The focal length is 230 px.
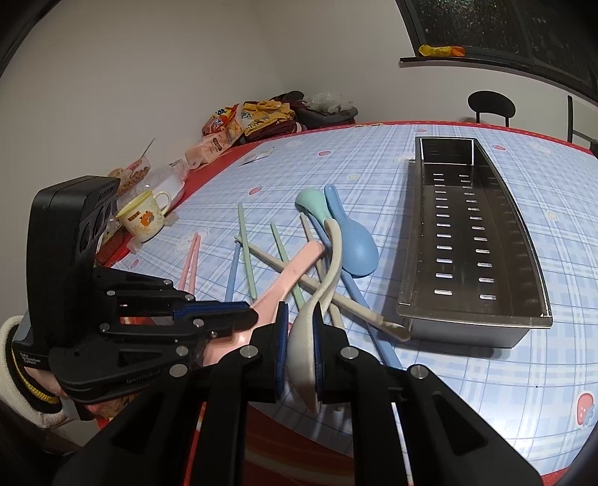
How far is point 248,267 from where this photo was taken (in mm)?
237

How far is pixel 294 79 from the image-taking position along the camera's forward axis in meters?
1.14

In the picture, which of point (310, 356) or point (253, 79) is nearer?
point (310, 356)

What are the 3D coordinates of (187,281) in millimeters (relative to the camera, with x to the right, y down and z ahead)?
(-136, 40, 258)

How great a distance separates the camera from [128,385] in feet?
0.23

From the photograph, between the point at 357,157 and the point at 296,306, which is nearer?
the point at 296,306

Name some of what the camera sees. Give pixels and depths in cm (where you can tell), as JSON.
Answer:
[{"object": "white spoon", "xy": [329, 277]}, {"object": "metal tray", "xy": [475, 239], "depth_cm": 16.2}]

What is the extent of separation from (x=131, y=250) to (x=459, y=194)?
1.871 ft

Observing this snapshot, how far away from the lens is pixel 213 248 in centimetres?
29.5

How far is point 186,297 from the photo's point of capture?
0.510 ft

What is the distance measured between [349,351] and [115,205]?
0.67 meters

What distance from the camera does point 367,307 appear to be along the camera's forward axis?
0.16 m

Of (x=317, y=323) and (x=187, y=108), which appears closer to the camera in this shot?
(x=317, y=323)

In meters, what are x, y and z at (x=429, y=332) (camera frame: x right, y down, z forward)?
(0.078, 0.050, 0.113)

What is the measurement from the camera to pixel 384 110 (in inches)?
41.31

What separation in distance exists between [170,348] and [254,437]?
0.08m

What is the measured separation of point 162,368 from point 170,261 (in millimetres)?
258

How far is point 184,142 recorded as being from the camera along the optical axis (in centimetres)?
79.7
